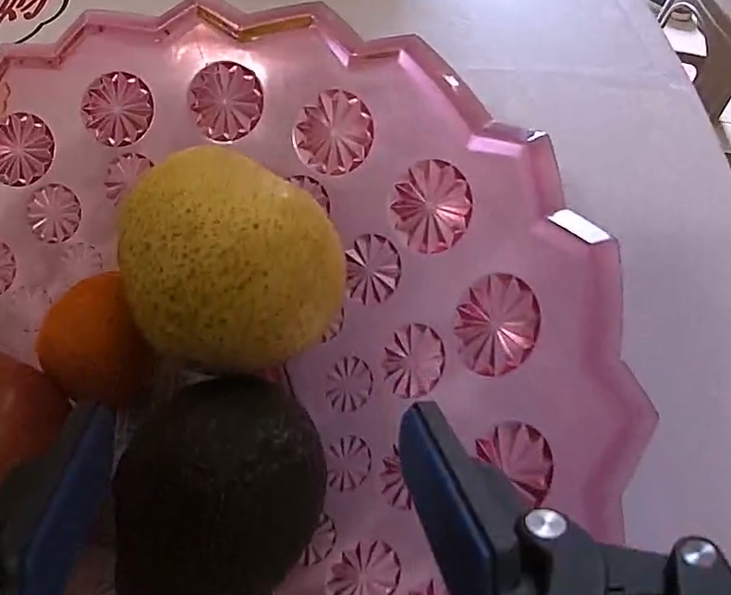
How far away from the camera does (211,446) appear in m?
0.130

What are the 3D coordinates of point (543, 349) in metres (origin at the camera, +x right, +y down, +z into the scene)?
(0.049, 0.014, 0.149)

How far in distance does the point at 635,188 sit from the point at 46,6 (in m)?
0.359

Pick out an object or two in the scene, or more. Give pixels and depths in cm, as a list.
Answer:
- pink scalloped tray [576, 228]: 14.8 cm
- yellow pear [229, 254]: 12.7 cm
- dark avocado [215, 507]: 12.5 cm

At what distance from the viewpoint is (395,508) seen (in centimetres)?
15.8

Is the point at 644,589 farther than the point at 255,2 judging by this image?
No

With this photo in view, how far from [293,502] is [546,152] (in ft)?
0.382

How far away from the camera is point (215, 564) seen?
4.89 inches

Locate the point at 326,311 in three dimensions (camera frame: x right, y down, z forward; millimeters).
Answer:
(-10, 4, 146)

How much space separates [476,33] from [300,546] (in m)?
0.259

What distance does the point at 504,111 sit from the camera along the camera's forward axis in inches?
9.96

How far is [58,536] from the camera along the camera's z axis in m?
0.074

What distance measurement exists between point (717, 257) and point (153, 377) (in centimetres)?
24.1

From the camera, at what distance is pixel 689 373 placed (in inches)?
7.99

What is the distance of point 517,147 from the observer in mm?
157

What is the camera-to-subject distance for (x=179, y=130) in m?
0.197

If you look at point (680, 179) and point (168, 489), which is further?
point (680, 179)

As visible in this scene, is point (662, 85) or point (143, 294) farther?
point (662, 85)
